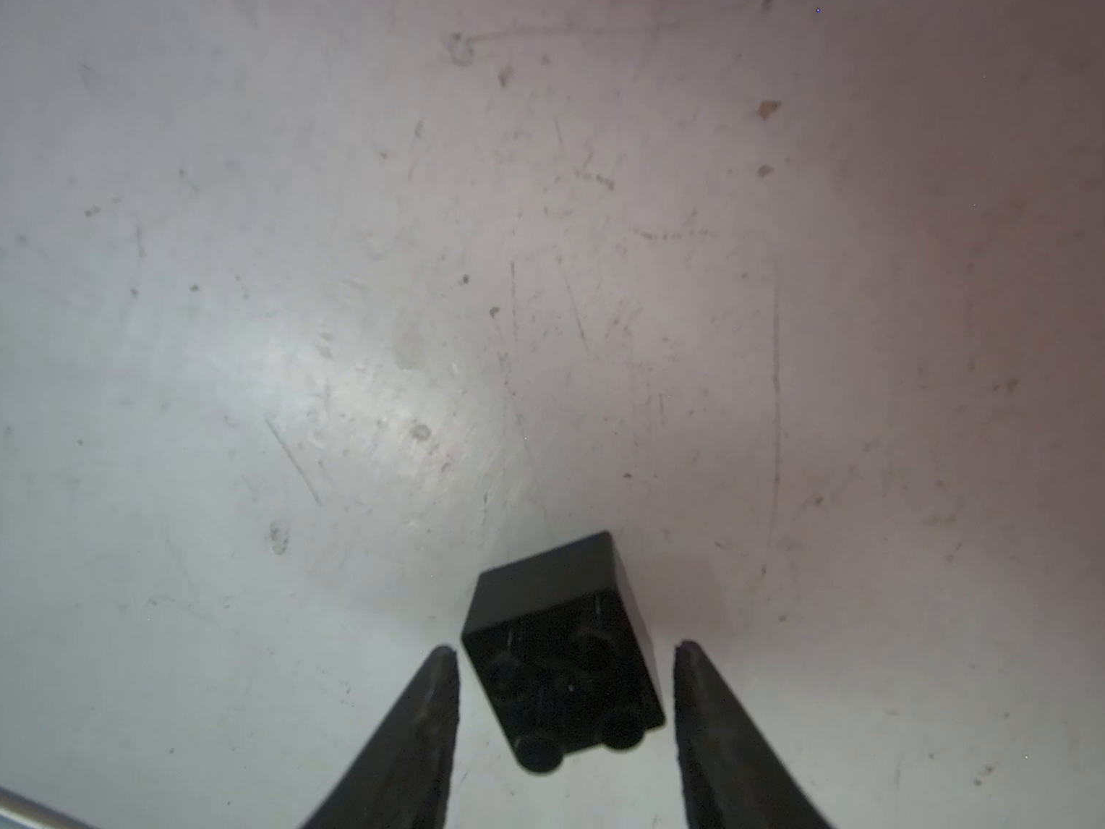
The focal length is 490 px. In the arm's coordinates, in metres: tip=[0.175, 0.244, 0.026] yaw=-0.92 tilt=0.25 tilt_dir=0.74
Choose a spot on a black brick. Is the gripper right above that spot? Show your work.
Black brick: at (560, 613)
Where the gripper would land: (574, 671)
Offset right in the picture ≈ -0.003 m
Offset up in the picture ≈ 0.014 m
Picture right, in the arm's axes = (cos(yaw), sin(yaw)) = (cos(-0.92), sin(-0.92)) = (0.606, -0.796)
Picture up, in the arm's axes = (-sin(yaw), cos(yaw)) = (0.796, 0.606)
Move = offset right × picture right + offset up × picture up = -0.003 × (0.606, -0.796) + 0.014 × (0.796, 0.606) = (0.009, 0.011) m
Target = tip + move = (0.175, 0.244) + (0.009, 0.011) = (0.184, 0.255) m
Length of the move = √(0.009² + 0.011²) = 0.014 m
Lined up (within 0.02 m)? 0.014 < 0.02, so yes
